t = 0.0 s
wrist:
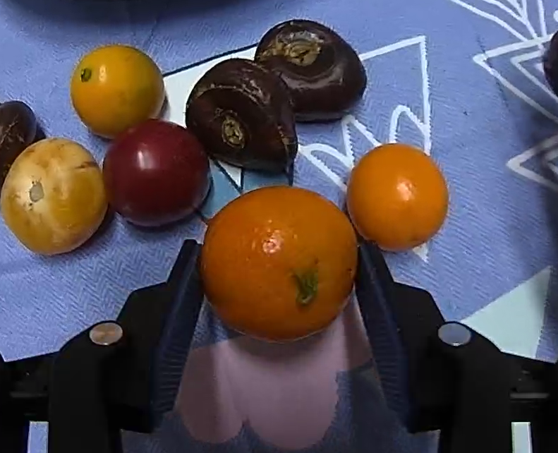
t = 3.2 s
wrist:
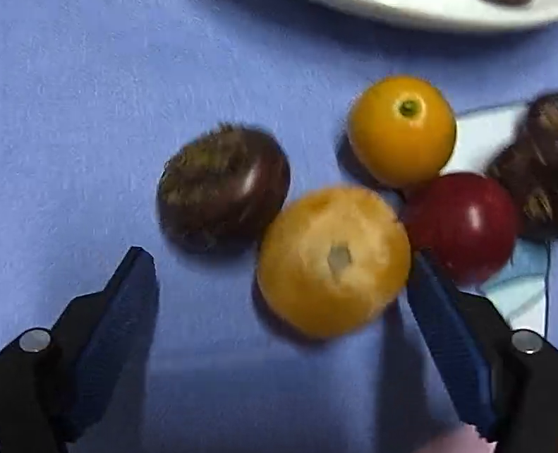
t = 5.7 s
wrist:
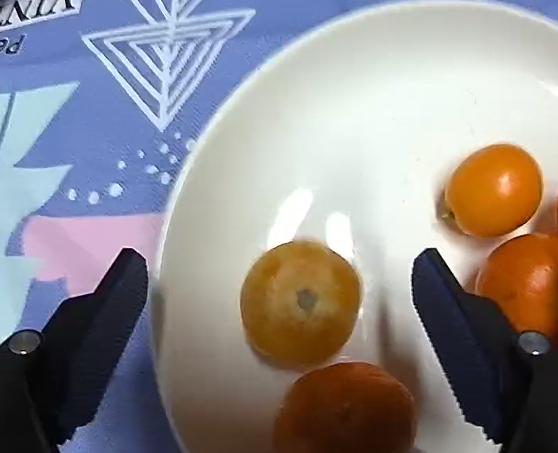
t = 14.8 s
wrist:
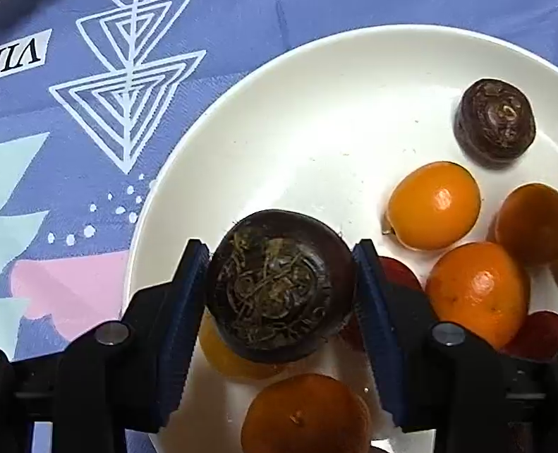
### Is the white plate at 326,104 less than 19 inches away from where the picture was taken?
Yep

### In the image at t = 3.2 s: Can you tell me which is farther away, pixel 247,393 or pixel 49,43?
Pixel 49,43

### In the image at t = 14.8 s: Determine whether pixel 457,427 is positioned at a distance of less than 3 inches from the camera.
Yep

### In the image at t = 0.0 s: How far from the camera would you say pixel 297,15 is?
7.1 inches

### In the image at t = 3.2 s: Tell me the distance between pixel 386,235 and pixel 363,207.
0.4 inches

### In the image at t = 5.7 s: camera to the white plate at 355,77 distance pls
7.1 inches

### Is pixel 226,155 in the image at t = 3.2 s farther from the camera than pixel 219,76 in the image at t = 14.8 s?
Nope

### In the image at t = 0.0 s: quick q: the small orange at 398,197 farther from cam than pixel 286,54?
Nope

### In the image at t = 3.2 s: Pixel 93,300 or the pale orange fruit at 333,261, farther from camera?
The pale orange fruit at 333,261

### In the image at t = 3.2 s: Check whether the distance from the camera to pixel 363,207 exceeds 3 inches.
Yep

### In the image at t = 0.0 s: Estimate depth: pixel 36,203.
5.2 inches

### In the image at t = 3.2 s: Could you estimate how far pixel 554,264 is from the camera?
5.7 inches

